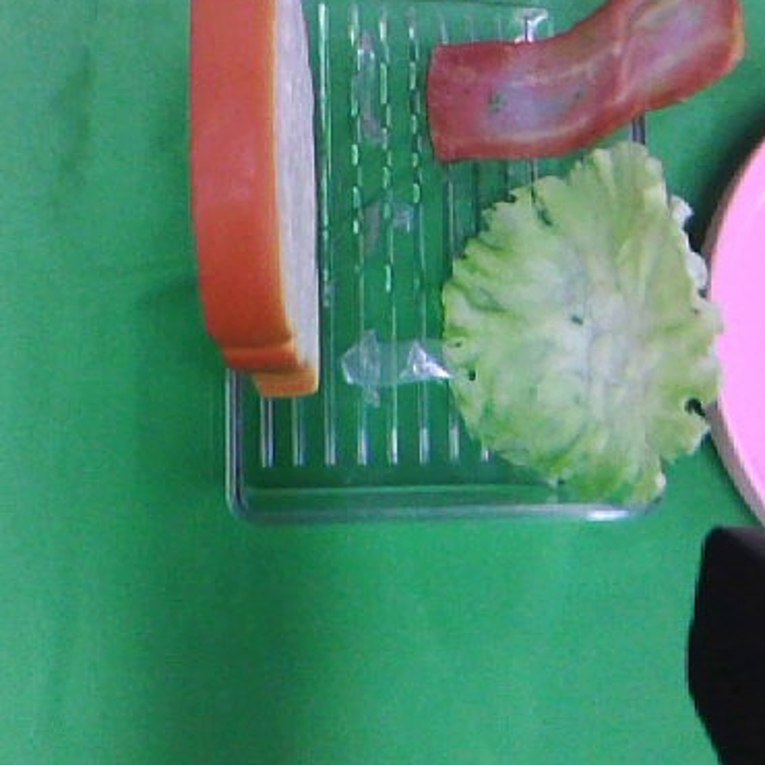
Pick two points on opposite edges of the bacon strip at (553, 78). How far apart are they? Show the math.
Actual span ≈ 10.6 cm
Edge pixels: (431, 128), (738, 4)
Span in pixels = √((738 − 431)² + (128 − 4)²) = 331 px
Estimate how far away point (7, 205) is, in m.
0.335
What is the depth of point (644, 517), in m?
0.366
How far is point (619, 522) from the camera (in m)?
0.364
